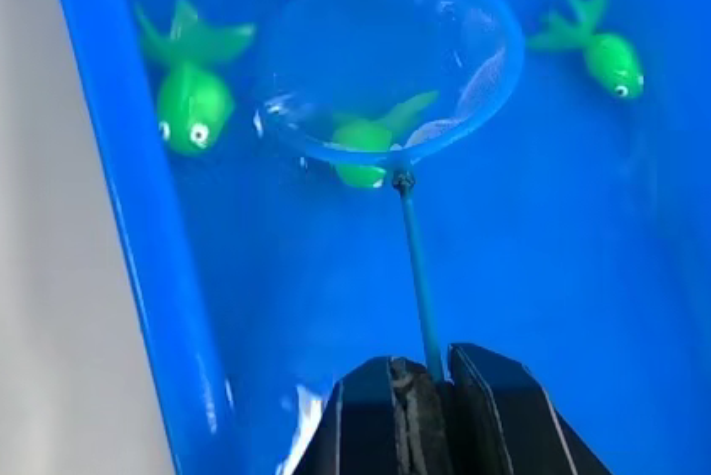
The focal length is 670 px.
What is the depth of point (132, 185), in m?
0.109
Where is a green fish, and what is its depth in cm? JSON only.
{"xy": [196, 97], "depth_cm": 16.0}
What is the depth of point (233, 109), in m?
0.170
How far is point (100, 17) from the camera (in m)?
0.115
